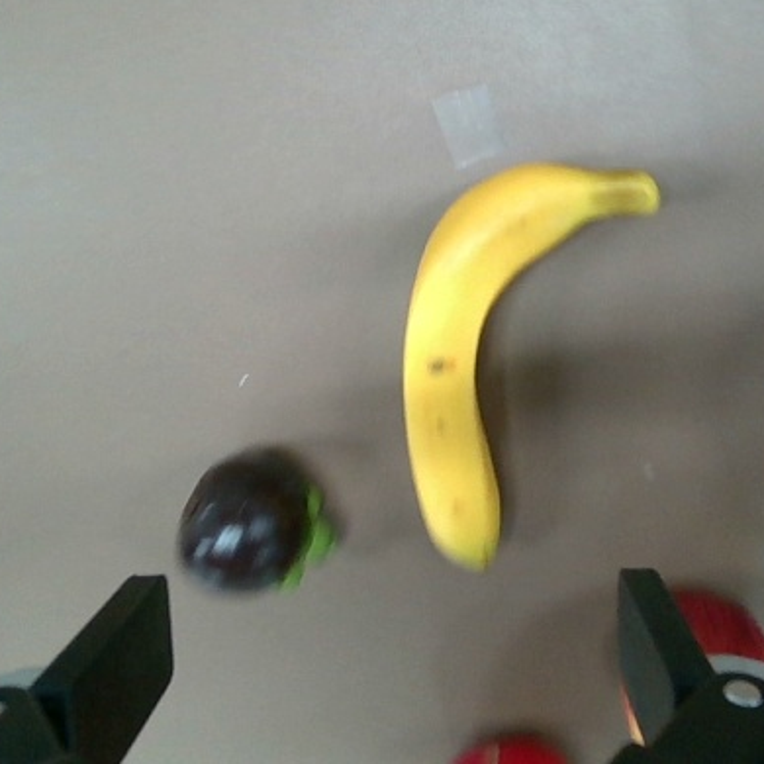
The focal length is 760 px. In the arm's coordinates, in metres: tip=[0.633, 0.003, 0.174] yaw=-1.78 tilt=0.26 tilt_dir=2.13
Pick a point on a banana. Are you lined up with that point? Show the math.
Banana: at (461, 355)
Where the gripper would land: (501, 332)
Gap right in the image: about -0.012 m
Gap up in the image: about 0.000 m
Image right, in the arm's axes = (cos(yaw), sin(yaw)) = (cos(-1.78), sin(-1.78)) = (-0.208, -0.978)
Image up, in the arm's axes = (-sin(yaw), cos(yaw)) = (0.978, -0.208)
Move = gap right * image right + gap up * image up = -0.012 * (-0.208, -0.978) + 0.000 * (0.978, -0.208) = (0.002, 0.012) m
Target = tip + move = (0.633, 0.003) + (0.002, 0.012) = (0.635, 0.015) m
Length of the move = sqrt(0.002^2 + 0.012^2) = 0.012 m
Lined up (within 0.02 m)? 0.012 < 0.02, so yes
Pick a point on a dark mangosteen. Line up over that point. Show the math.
Dark mangosteen: at (251, 520)
Where the gripper would land: (501, 332)
Gap right in the image: about -0.105 m
Gap up in the image: about -0.075 m
Image right, in the arm's axes = (cos(yaw), sin(yaw)) = (cos(-1.78), sin(-1.78)) = (-0.208, -0.978)
Image up, in the arm's axes = (-sin(yaw), cos(yaw)) = (0.978, -0.208)
Move = gap right * image right + gap up * image up = -0.105 * (-0.208, -0.978) + (-0.075) * (0.978, -0.208) = (-0.052, 0.118) m
Target = tip + move = (0.633, 0.003) + (-0.052, 0.118) = (0.581, 0.121) m
Length of the move = sqrt((-0.052)^2 + 0.118^2) = 0.129 m
Lined up before moving (within 0.02 m)? 0.129 >= 0.02, so no
